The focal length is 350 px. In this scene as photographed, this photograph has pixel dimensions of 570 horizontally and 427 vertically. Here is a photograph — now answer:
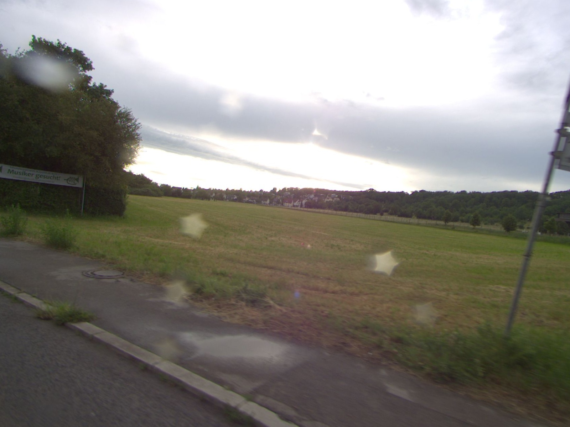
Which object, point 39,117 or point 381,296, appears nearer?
point 381,296

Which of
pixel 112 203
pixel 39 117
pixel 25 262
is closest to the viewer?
pixel 25 262

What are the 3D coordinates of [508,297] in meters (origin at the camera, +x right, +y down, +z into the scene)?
(5.35, 1.94, 8.11)

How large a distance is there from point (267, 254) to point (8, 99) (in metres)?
15.4

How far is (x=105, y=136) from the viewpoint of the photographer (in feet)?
69.3

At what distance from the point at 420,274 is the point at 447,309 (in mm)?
4172

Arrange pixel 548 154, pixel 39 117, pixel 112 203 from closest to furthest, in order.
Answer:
pixel 548 154
pixel 39 117
pixel 112 203

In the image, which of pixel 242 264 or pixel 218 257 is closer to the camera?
pixel 242 264

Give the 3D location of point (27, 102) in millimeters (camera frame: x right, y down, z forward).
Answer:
(-12631, -5245, 18110)

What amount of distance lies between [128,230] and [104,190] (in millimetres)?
7254

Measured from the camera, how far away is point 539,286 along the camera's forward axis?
33.7 ft

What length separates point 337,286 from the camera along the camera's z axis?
7.65 metres

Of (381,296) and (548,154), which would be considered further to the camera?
(381,296)

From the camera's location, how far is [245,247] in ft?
48.6

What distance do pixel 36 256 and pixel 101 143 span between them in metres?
15.5

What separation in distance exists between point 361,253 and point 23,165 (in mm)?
18522

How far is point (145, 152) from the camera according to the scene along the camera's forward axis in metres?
24.9

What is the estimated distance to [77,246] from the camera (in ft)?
28.2

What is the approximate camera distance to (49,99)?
19706 mm

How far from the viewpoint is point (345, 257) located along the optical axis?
13898mm

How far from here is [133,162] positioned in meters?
24.3

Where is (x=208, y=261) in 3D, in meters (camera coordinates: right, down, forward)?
(-1.96, 1.18, 9.15)

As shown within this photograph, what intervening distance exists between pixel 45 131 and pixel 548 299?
2214 centimetres
